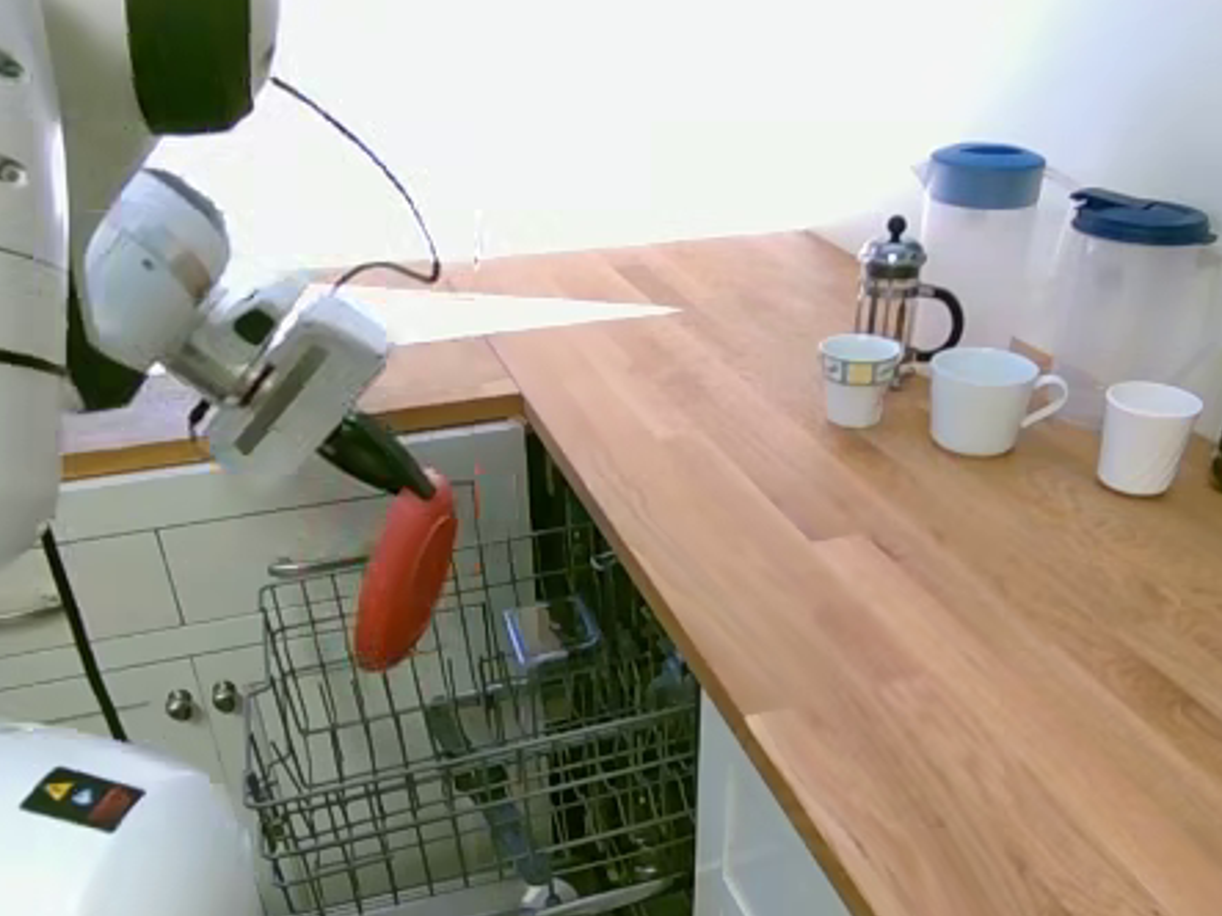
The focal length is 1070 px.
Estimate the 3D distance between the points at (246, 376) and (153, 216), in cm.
15.5
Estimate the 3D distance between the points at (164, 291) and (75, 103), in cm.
22.1
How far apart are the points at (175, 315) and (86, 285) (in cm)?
5.8
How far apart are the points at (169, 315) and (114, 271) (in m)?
0.043
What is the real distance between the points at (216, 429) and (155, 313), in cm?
18.4
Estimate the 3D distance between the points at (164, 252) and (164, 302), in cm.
3.2
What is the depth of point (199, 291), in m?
0.745
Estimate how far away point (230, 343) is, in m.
0.816
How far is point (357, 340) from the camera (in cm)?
82.1
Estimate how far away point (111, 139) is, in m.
0.540
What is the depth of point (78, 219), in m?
0.575
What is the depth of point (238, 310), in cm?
82.1
